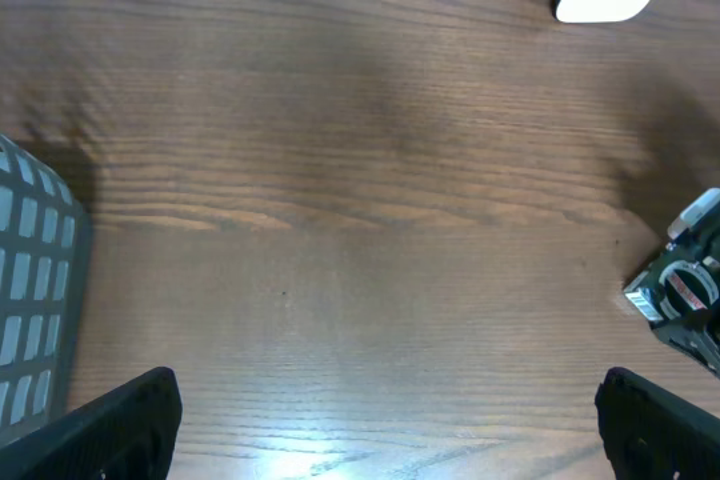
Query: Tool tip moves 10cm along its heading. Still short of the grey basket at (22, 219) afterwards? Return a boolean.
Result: True
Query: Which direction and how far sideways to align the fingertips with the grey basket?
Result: 21.0cm to the left to line up with the grey basket.
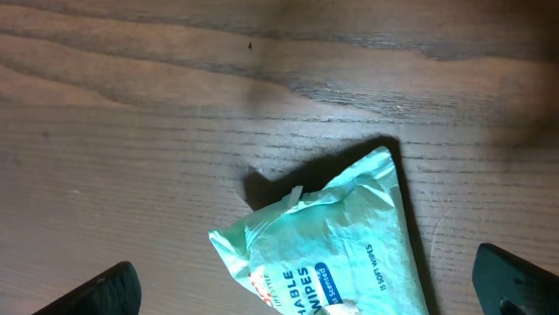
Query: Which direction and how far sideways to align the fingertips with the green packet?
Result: 0.7cm to the right to line up with the green packet.
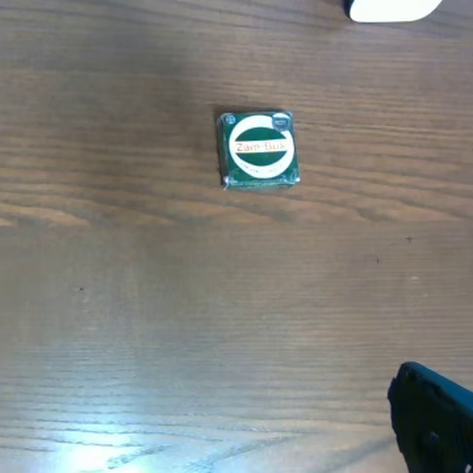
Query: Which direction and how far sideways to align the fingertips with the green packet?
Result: 6.6cm to the right to line up with the green packet.
